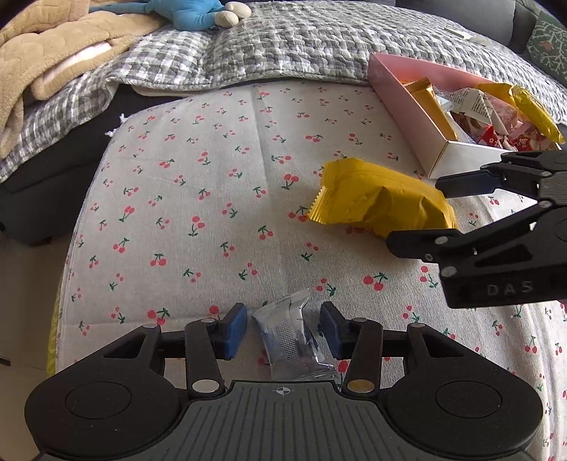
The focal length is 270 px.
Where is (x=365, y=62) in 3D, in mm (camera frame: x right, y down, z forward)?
(114, -258, 296)

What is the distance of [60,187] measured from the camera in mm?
406

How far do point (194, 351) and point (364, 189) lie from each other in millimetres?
130

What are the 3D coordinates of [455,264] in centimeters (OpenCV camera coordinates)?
(7.6, 0.8, 9.9)

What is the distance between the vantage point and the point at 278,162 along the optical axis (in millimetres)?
232

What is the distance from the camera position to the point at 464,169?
0.198 m

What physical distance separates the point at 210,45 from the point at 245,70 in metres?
0.190

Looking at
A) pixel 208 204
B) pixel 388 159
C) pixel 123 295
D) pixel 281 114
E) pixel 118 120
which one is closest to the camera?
pixel 123 295

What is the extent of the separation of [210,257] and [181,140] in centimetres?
15.4

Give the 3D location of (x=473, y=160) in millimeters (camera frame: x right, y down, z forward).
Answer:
(172, -77, 187)

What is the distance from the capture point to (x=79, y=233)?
20.2 centimetres

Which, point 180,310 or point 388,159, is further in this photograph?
point 388,159

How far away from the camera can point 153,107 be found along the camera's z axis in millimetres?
304

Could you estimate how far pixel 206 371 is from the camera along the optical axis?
0.067m

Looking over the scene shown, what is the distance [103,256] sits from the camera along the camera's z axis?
0.619 feet

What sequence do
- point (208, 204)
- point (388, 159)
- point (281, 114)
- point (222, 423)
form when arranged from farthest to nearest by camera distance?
1. point (281, 114)
2. point (388, 159)
3. point (208, 204)
4. point (222, 423)

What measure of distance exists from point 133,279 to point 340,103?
0.957ft

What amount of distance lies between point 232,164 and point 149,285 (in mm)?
129

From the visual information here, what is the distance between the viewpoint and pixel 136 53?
28.3cm

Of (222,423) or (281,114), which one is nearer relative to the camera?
(222,423)

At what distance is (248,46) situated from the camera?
0.302 m

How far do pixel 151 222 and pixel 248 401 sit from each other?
19.0 centimetres

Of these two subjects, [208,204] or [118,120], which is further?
[118,120]
